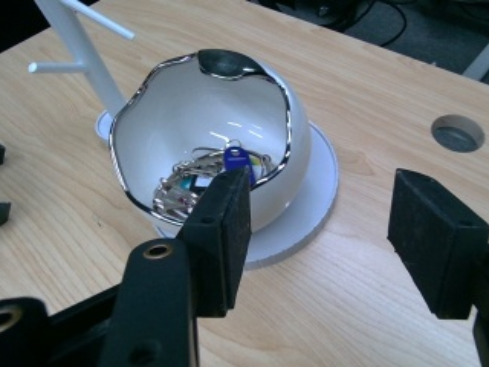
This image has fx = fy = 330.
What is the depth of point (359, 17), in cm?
156.4
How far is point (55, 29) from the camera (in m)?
0.25
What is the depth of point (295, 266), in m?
0.26
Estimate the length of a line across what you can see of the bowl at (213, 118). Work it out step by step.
Real span ≈ 13.3 cm
Edge pixels: (109, 146), (309, 135)
Apparent span = √((309 - 109)² + (146 - 135)²) = 200 px
